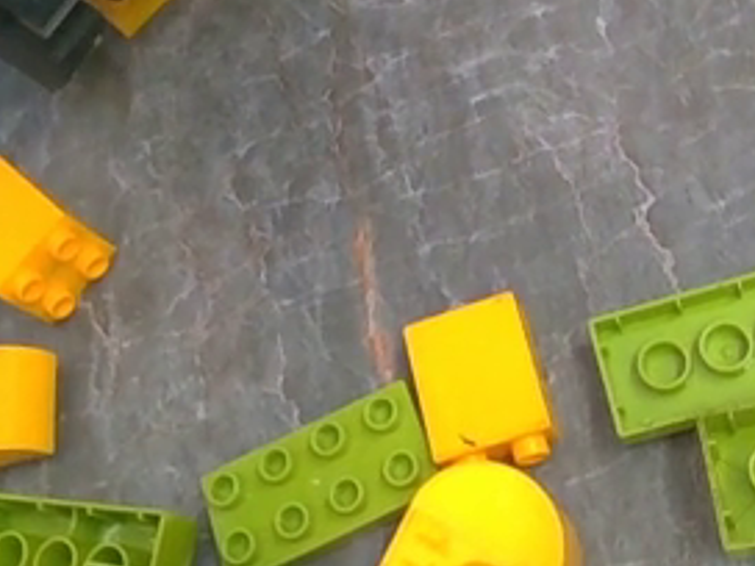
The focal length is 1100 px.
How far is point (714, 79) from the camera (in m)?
0.320
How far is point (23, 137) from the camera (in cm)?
39.3
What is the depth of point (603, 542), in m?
0.270
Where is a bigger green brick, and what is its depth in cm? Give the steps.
Position in the image: (295, 495)
Edges: (216, 537), (422, 434)
Span in the image = √((422 - 216)² + (537 - 434)²) = 230 px
Real span ≈ 6.2 cm
Distance from the camera = focal length × real span / span in the image = 1100 × 6.2 / 230 = 29.7 cm
